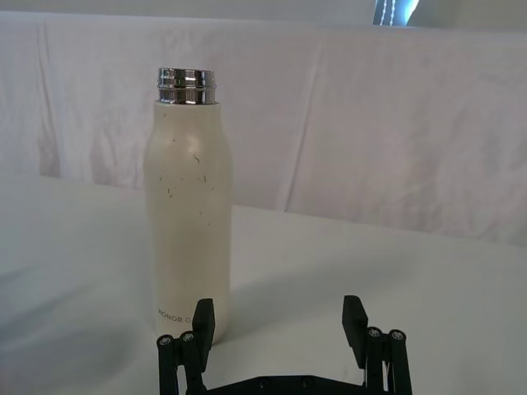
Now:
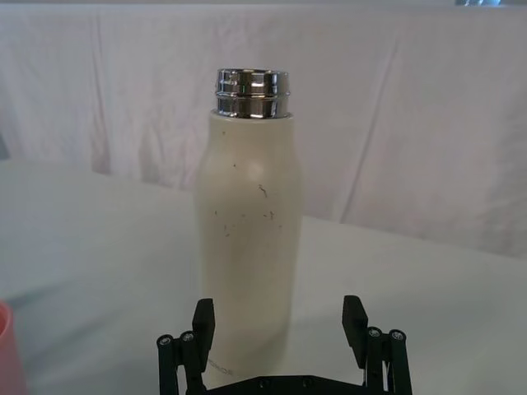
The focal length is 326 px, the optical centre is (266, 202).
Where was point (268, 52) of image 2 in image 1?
[212, 60]
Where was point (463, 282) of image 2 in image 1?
[381, 251]
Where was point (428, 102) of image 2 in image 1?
[350, 104]
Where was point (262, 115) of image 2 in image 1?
[195, 102]
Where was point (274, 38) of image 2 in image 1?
[216, 48]
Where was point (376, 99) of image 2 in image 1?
[307, 101]
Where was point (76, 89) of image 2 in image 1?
[22, 94]
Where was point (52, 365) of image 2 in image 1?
[15, 335]
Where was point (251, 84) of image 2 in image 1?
[185, 78]
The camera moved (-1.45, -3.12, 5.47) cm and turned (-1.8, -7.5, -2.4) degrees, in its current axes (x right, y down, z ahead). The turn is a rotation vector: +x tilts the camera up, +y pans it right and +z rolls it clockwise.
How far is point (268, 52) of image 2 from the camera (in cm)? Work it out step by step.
In image 1: (212, 60)
Lens distortion: small
Without the rotation = (212, 60) rotated by (1.8, 7.5, 2.4) degrees = (261, 48)
Shift in x = 261 - 268 = -7 px, too small to triangulate
Depth by eye ~ 50.9 cm
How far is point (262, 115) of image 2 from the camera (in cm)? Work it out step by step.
In image 1: (195, 102)
Lens distortion: small
Without the rotation = (195, 102) rotated by (1.8, 7.5, 2.4) degrees = (243, 91)
Shift in y = 91 - 115 = -24 px
Pixels from centre = 91 - 202 = -111 px
Depth = (focal length * move down - pixels from centre * move ahead) / shift = (326 * (-3.12) - (-111) * 5.47) / (-24) = (-1017.12 - (-607.17)) / (-24) = -409.95 / (-24) = 17.1 cm
